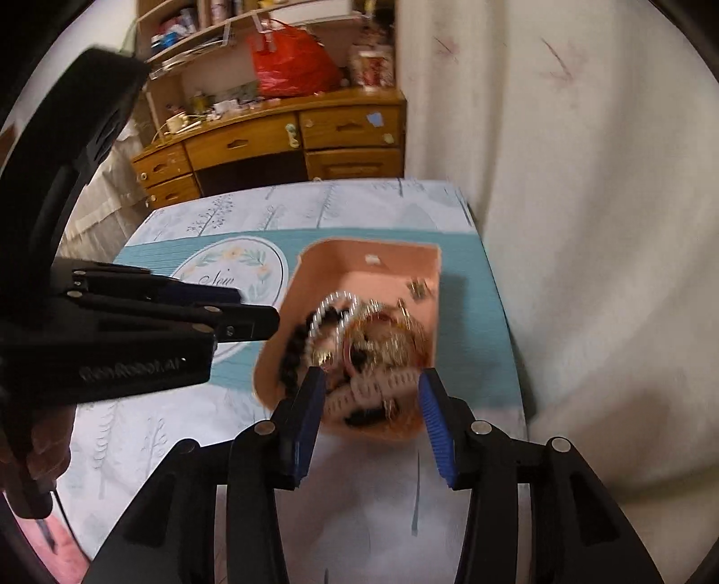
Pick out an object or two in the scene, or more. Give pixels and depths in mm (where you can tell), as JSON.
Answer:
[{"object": "red bag", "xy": [287, 67]}, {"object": "wooden dresser", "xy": [279, 143], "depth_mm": 841}]

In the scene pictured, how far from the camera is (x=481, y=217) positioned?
1.304ft

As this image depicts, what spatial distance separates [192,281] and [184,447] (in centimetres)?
32.4

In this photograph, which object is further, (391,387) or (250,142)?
(250,142)

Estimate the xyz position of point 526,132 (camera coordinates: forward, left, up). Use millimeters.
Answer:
(189, -149, 166)

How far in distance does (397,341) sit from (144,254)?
18.86 inches

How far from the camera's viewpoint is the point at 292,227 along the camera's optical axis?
0.371 m

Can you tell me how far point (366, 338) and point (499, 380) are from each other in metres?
0.127

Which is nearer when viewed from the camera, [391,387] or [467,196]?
[391,387]

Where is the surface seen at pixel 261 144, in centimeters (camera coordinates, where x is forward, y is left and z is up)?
(83.9, 40.0, 61.0)

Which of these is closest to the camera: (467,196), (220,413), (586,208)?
(586,208)

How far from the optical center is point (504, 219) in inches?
10.75

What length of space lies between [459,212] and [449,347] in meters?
0.233

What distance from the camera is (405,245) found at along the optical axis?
0.875ft

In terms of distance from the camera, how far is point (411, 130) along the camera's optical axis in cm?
68.6

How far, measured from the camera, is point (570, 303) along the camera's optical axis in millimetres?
184

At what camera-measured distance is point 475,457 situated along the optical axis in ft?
0.229

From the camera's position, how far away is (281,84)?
30.91 inches
